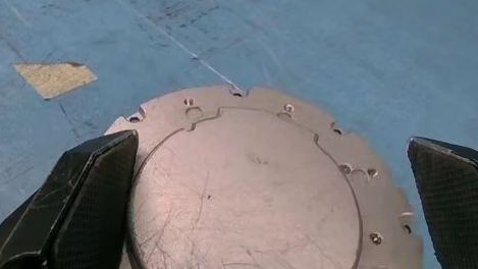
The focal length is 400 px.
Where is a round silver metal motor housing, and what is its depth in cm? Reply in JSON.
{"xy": [273, 238], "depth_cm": 8.3}
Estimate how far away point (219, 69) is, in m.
0.195
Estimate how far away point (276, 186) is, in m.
0.092
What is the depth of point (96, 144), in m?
0.087
